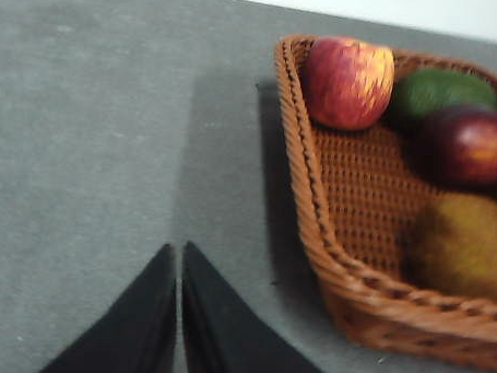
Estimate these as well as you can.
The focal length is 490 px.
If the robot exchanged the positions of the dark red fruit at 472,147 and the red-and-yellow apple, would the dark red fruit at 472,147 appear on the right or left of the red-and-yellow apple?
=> Left
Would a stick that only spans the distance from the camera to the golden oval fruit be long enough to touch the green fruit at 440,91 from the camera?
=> No
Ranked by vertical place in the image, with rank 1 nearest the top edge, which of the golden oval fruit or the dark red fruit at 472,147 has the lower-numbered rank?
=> The dark red fruit
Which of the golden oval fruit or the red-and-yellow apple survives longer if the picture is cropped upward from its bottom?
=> The red-and-yellow apple
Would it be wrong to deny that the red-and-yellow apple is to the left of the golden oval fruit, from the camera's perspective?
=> Yes
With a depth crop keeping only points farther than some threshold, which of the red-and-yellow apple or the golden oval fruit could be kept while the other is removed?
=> The red-and-yellow apple
